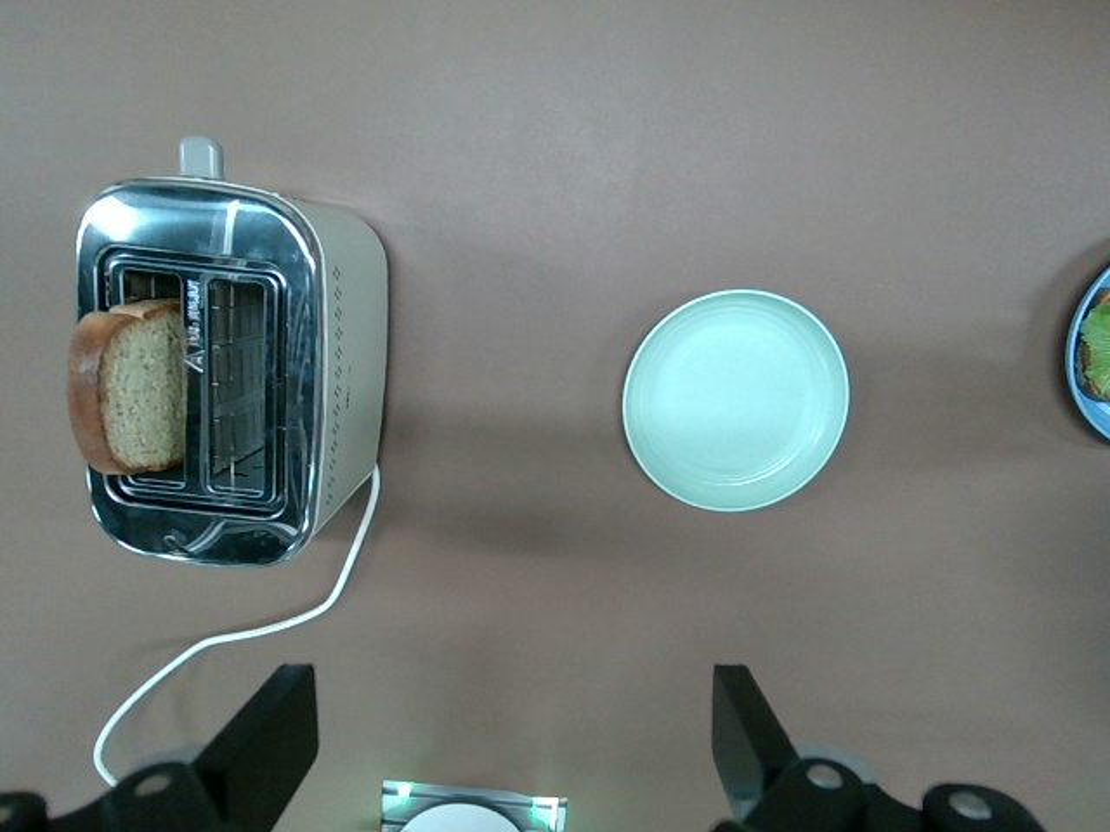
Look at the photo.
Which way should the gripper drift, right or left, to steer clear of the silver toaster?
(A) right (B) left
(A) right
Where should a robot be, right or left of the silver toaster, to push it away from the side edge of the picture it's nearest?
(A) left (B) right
(A) left
